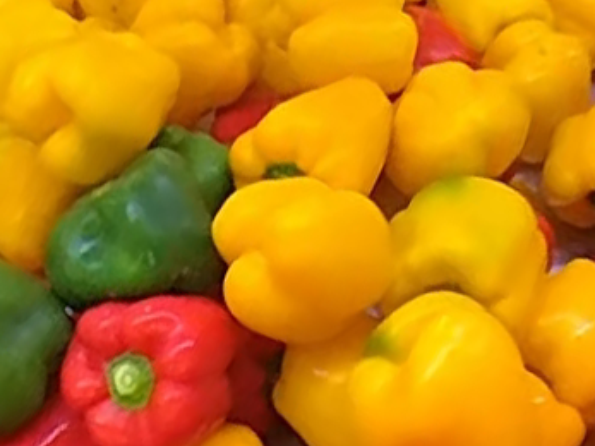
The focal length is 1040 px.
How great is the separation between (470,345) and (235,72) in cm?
28.5

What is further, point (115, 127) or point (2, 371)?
point (115, 127)

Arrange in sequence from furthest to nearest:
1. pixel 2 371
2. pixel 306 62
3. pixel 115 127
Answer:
pixel 306 62
pixel 115 127
pixel 2 371

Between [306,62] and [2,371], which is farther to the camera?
[306,62]

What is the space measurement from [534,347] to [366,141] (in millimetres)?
153

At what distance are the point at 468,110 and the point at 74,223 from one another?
0.230 metres

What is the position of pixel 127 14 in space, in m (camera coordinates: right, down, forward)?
(-0.123, -0.150, 0.753)

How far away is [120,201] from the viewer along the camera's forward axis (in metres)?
0.522

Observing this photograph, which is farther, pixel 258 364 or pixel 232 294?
pixel 258 364

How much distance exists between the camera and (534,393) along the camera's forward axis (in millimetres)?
543

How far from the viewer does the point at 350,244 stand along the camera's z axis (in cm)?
51.0

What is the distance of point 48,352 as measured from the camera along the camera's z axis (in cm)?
52.2

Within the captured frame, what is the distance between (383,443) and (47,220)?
0.238 meters

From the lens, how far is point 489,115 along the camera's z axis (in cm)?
59.9

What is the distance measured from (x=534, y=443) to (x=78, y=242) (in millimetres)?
249

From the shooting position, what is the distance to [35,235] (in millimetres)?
596

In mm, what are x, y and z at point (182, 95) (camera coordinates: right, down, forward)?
(-76, -84, 687)

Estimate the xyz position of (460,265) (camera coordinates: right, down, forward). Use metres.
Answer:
(0.084, 0.022, 0.536)

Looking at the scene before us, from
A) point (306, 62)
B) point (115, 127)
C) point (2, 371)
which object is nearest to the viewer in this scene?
point (2, 371)

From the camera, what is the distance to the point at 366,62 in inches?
25.38

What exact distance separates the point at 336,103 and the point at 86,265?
0.166 m

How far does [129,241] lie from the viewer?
20.41 inches

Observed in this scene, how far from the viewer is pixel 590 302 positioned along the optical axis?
604 millimetres
